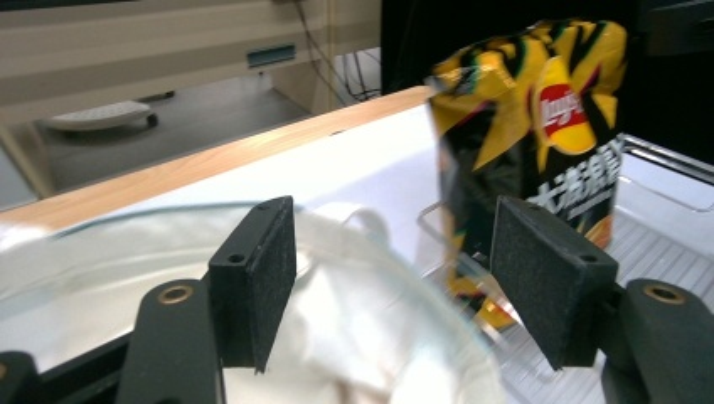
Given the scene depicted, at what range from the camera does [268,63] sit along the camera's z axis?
4.863ft

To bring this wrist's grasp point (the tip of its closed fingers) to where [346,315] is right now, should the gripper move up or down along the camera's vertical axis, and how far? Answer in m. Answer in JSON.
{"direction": "down", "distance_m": 0.063}

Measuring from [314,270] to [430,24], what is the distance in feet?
4.49

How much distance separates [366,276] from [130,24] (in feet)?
4.28

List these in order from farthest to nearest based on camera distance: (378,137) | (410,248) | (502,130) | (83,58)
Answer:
(83,58), (378,137), (410,248), (502,130)

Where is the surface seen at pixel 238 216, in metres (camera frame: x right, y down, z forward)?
(-0.074, 0.010, 0.231)

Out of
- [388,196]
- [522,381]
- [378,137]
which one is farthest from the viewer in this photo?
[378,137]

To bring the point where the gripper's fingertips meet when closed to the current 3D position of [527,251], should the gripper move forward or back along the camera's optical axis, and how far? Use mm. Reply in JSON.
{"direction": "back", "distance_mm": 28}

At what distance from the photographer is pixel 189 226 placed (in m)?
0.22

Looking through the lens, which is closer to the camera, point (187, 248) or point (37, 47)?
point (187, 248)

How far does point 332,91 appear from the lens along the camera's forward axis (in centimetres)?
172.3

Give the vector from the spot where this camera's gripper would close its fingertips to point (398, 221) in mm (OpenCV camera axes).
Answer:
(31, 13, 246)

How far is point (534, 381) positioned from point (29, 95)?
1.44 m

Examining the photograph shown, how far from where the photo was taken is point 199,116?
1825 millimetres

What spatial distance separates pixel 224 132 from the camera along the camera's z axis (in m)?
1.71

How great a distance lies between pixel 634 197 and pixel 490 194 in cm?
26.9

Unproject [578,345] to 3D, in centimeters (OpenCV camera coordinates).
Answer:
(4.3, 2.8, 7.0)

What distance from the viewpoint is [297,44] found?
150.9 centimetres

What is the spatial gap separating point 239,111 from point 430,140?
5.278 feet

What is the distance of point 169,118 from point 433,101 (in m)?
1.90

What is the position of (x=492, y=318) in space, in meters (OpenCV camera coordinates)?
(0.100, 0.086, 0.264)

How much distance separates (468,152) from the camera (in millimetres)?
215

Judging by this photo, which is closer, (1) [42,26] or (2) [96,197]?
(2) [96,197]

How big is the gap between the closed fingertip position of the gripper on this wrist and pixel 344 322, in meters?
0.13

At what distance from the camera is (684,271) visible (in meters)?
0.32

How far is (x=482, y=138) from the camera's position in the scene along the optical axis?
0.695 feet

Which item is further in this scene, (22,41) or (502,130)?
(22,41)
